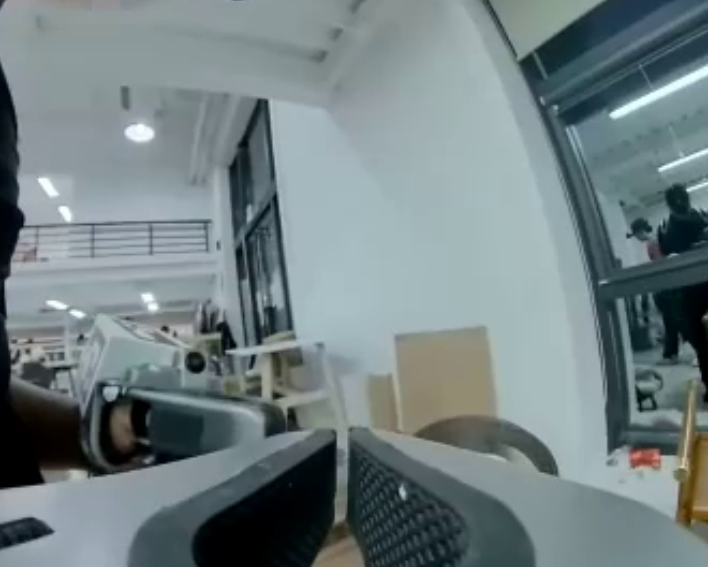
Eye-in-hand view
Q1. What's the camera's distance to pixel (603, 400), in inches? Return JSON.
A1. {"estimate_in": 41.1}

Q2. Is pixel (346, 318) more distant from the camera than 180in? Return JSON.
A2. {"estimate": false}

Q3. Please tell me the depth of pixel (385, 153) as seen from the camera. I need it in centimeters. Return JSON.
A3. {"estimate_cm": 169.2}

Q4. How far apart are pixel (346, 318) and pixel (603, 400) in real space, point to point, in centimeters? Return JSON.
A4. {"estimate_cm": 152.4}

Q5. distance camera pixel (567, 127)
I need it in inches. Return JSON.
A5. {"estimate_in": 45.4}

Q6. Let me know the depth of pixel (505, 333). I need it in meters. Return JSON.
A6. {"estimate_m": 1.184}

